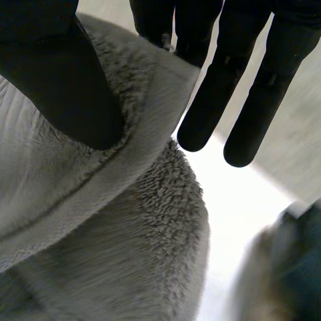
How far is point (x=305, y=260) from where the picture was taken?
Somewhere near 17.2 cm.
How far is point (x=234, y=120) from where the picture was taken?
Somewhere near 58.4 cm.
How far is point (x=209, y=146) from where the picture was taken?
Somewhere near 54.6 cm.
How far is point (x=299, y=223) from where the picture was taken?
Somewhere near 27.8 cm.
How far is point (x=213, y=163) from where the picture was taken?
Somewhere near 49.3 cm.
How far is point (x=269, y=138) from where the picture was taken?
Somewhere near 56.3 cm.
